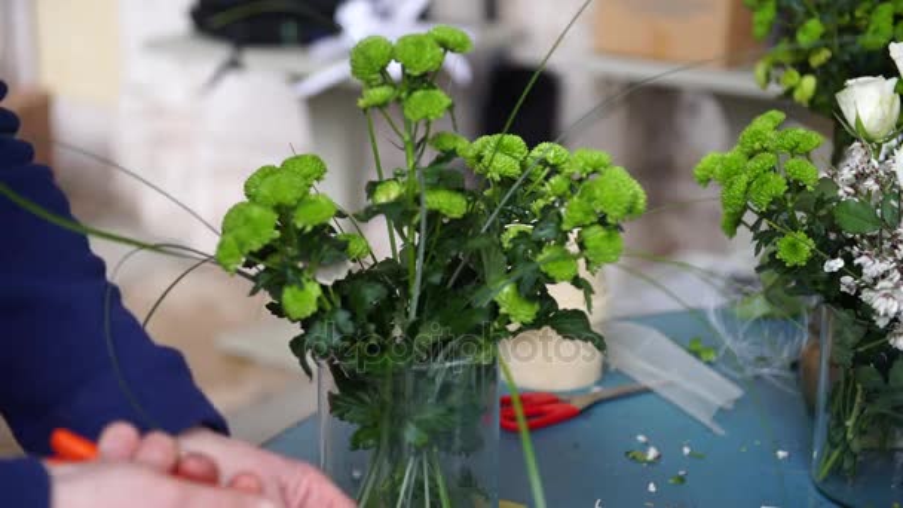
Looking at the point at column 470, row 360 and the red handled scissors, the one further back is the red handled scissors.
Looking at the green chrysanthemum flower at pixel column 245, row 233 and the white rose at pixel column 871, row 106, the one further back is the white rose.
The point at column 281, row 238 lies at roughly 122 centimetres from the camera.
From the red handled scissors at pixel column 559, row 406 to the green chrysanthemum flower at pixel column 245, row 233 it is 49 centimetres.
